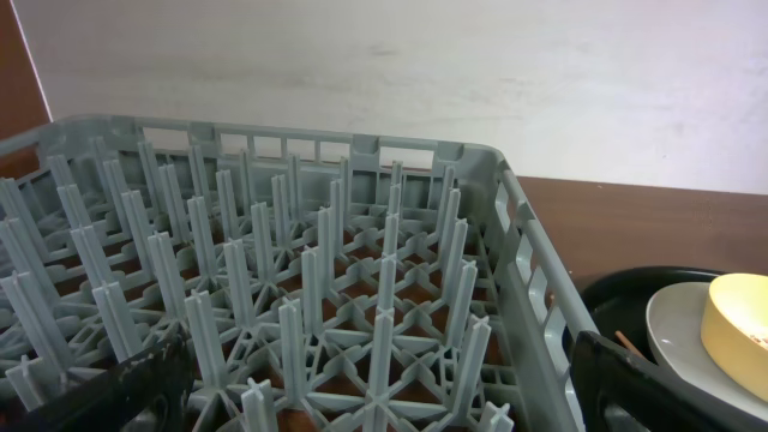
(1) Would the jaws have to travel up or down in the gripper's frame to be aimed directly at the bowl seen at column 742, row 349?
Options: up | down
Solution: down
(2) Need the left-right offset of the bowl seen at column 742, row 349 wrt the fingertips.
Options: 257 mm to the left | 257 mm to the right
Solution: 257 mm to the right
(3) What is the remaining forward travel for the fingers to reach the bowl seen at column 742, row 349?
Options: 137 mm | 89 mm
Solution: 137 mm
